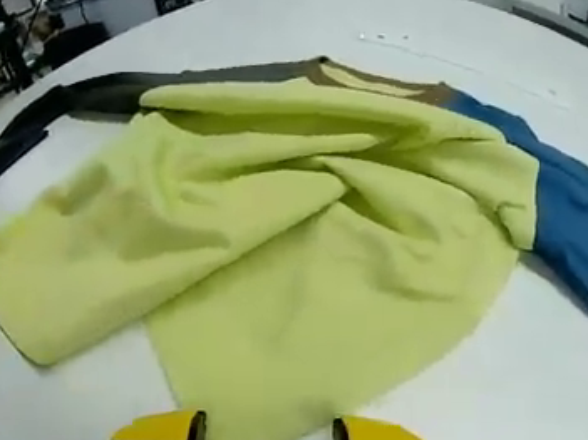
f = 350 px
Now find how far pixel [443, 44] is from pixel [41, 228]. Report lengths in inches. Leave out the unit. -> 19.5
Estimate depth: pixel [4, 30]. Report lengths in inches. Leave out the unit. -> 16.0
Camera distance of pixel [285, 74]? Report lengths in inches. Leave out the unit. -> 12.4
Where along the depth axis is pixel [41, 228], counting from the camera? Report lengths in inches. Leave out the unit. -> 7.6
Using depth, how far is pixel [190, 66] from pixel [141, 434]? Report lengths in inches. Leave out the unit. -> 15.0
depth from camera for pixel [190, 66]
Report lengths in inches. Leave out the unit. -> 14.5
